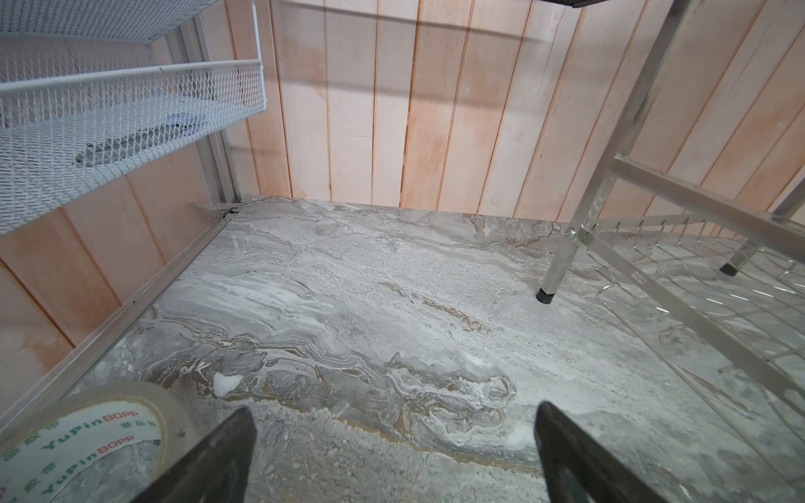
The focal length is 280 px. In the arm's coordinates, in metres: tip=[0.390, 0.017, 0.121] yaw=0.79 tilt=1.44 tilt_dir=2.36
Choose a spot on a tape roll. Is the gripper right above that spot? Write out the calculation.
Tape roll: pixel (87, 435)
Going straight down, the gripper lands: below the image
Error right in the image ≈ -0.168 m
Error up in the image ≈ 0.030 m
Image right, in the arm's axes = (cos(yaw), sin(yaw)) = (cos(0.79), sin(0.79)) = (0.704, 0.710)
Image up, in the arm's axes = (-sin(yaw), cos(yaw)) = (-0.710, 0.704)
Move = error right · image right + error up · image up = -0.168 · (0.704, 0.710) + 0.030 · (-0.710, 0.704) = (-0.140, -0.098) m
New position = tip + move = (0.390, 0.017) + (-0.140, -0.098) = (0.250, -0.081) m
Distance to move = √((-0.140)² + (-0.098)²) = 0.171 m
Lined up (within 0.02 m)? 0.171 ≥ 0.02, so no
